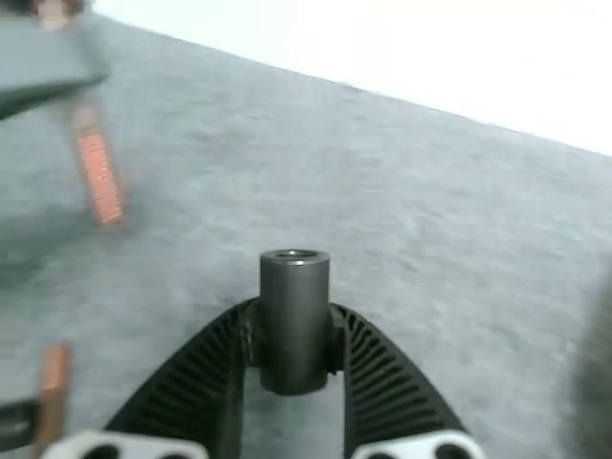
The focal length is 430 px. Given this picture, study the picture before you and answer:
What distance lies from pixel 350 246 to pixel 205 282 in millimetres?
90

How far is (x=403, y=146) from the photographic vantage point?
364 mm

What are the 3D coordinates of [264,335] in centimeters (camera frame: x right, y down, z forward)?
(-1.4, 2.8, 11.3)

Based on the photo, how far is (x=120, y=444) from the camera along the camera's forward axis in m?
0.070

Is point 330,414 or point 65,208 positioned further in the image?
point 65,208

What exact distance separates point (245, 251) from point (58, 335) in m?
0.104

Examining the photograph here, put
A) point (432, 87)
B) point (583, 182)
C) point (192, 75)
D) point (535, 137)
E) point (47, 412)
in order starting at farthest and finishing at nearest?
1. point (192, 75)
2. point (432, 87)
3. point (535, 137)
4. point (583, 182)
5. point (47, 412)

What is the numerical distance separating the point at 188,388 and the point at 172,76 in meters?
0.426

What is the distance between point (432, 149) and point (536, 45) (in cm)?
12.0

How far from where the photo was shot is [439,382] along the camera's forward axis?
202mm

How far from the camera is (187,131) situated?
0.366 m

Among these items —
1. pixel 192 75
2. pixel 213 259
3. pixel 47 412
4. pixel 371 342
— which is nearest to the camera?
pixel 371 342

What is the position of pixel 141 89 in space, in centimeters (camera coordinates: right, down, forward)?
(-17.2, -13.7, 42.3)

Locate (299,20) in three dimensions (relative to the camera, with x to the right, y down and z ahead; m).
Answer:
(-0.018, -0.217, 0.448)

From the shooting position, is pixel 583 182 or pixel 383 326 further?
pixel 583 182

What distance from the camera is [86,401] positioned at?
0.620 ft

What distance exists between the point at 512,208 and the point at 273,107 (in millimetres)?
229

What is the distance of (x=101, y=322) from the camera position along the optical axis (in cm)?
22.0

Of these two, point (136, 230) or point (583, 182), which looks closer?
point (136, 230)

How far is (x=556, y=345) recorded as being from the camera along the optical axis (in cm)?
22.1

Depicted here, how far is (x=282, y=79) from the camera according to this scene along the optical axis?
454mm

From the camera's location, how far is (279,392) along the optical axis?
11.2cm

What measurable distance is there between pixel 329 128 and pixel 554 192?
187mm
